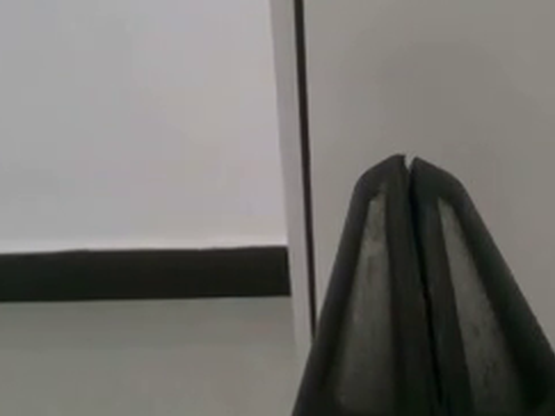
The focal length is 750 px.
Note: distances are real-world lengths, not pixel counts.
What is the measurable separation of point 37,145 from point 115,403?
0.760ft

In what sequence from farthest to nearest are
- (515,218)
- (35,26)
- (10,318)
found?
(10,318), (35,26), (515,218)

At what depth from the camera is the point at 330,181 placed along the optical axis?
0.30 metres

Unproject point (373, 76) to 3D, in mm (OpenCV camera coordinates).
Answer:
(35, -48, 271)

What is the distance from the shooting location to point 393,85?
0.896 ft

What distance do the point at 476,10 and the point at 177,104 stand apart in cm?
38.0

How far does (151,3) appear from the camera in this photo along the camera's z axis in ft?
1.80

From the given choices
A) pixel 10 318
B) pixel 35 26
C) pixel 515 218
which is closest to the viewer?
pixel 515 218

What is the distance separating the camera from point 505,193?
1.018 ft

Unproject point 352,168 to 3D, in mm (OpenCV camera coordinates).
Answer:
(30, -16, 298)

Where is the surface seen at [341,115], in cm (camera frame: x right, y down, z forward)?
(2.4, -3.5, 28.2)

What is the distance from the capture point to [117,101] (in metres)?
0.60

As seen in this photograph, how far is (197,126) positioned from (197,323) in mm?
206

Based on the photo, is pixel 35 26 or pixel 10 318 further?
pixel 10 318

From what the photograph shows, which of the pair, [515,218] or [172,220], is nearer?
[515,218]

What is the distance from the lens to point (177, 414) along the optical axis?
658 millimetres

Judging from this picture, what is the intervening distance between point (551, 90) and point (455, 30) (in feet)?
0.16

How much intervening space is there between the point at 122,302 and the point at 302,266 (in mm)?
457

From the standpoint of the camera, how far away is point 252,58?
1.883 feet

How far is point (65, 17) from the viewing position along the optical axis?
1.830 feet

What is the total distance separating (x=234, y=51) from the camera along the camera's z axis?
1.875 ft

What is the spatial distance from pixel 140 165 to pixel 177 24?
140 mm
